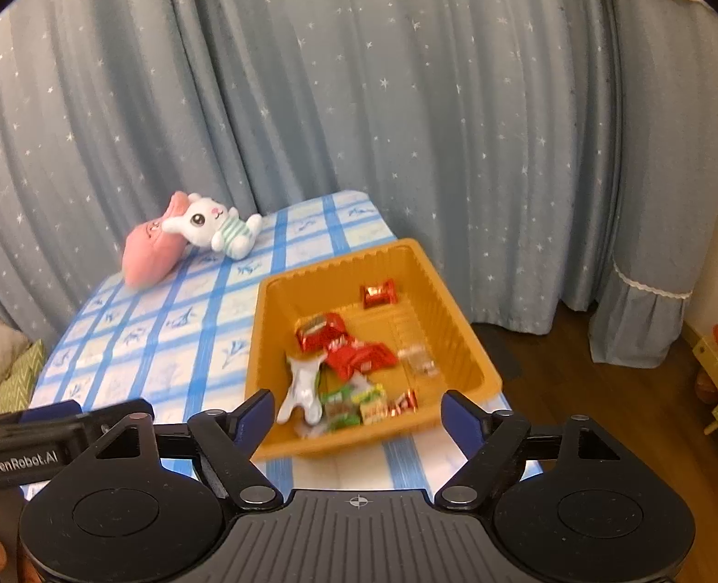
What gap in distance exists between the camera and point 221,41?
62.7cm

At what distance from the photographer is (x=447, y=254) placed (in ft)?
3.56

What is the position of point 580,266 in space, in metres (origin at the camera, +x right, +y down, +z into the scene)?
(0.881, -0.112, 1.175)

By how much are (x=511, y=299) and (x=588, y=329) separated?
400 mm

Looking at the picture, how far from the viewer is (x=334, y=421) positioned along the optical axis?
0.28 meters

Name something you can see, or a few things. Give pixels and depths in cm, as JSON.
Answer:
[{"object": "wooden floor", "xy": [612, 409], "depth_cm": 93.0}, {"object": "snacks", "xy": [345, 363], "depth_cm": 35.1}]

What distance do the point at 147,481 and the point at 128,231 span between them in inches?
40.18

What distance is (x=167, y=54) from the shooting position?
0.56m

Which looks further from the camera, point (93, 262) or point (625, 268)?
point (625, 268)

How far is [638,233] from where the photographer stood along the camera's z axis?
0.81 m

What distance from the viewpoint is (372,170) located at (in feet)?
2.98

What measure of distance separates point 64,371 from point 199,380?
1.288ft

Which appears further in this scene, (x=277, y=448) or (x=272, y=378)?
(x=272, y=378)

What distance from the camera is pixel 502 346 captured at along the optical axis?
1.29 m

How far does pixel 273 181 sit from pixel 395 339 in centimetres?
61.3

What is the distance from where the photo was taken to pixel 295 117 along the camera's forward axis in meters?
0.80

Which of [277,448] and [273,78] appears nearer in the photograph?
[277,448]

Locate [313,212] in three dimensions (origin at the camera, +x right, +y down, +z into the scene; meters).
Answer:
(-0.104, -0.184, 0.784)
